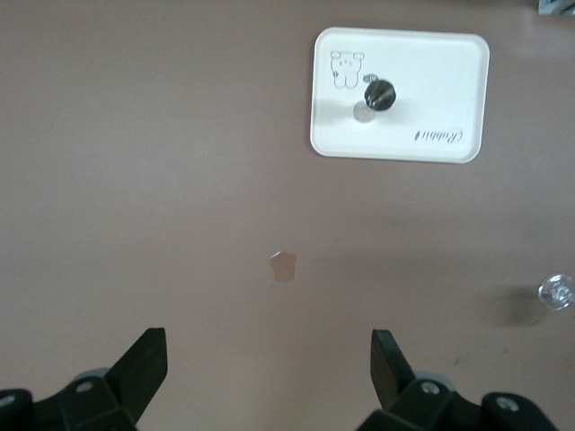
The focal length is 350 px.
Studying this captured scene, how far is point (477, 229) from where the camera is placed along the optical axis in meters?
0.649

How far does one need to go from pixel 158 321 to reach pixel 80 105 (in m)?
0.423

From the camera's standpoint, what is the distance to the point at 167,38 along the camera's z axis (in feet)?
2.004

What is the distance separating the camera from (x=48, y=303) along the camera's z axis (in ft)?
2.159

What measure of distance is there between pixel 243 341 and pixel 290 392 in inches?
5.51

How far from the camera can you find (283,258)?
652 millimetres

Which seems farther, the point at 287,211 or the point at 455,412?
the point at 287,211

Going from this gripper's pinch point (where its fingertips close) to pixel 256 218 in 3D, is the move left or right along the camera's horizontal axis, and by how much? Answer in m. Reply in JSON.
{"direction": "left", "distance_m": 0.052}

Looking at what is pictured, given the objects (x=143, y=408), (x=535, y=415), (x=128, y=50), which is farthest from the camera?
(x=128, y=50)

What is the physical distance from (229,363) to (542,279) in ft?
2.038

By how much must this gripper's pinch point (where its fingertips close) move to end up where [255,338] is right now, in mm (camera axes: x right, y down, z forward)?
(-56, 168, 504)

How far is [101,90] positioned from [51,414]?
25.67 inches

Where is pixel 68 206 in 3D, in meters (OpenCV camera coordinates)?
(-0.411, -0.025, 0.640)

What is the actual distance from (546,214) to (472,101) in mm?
254

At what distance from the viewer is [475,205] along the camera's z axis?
2.112 ft

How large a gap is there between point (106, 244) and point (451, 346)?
2.252ft

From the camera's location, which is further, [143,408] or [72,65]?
[72,65]

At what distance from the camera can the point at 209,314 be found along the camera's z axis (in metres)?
0.662

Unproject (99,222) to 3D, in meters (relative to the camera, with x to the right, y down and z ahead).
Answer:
(-0.355, 0.005, 0.643)

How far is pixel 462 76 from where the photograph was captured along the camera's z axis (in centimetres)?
61.9

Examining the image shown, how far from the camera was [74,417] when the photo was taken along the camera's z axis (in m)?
0.090

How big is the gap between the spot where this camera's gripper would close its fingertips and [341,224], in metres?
0.496

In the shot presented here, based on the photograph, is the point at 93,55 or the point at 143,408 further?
the point at 93,55

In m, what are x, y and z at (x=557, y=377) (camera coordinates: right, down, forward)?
(0.524, 0.310, 0.678)

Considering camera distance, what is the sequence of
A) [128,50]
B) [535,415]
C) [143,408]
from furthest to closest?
[128,50], [143,408], [535,415]

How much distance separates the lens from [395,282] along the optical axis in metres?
0.658

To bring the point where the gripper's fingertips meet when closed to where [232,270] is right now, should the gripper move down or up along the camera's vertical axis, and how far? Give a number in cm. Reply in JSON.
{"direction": "down", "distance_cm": 3.4}
